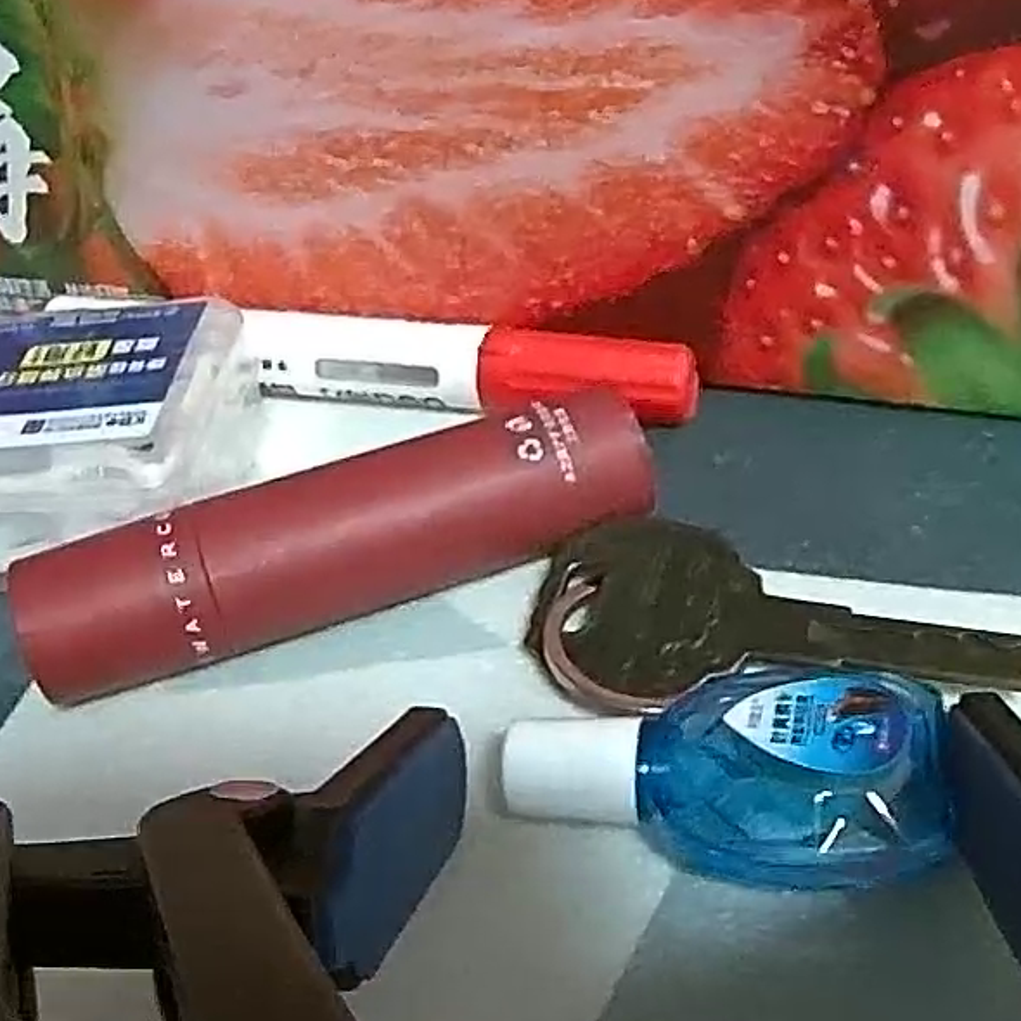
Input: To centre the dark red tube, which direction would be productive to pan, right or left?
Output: Left
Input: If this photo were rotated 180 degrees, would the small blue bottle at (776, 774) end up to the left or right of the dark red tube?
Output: Left
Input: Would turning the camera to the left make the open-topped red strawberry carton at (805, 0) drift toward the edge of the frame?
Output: Yes
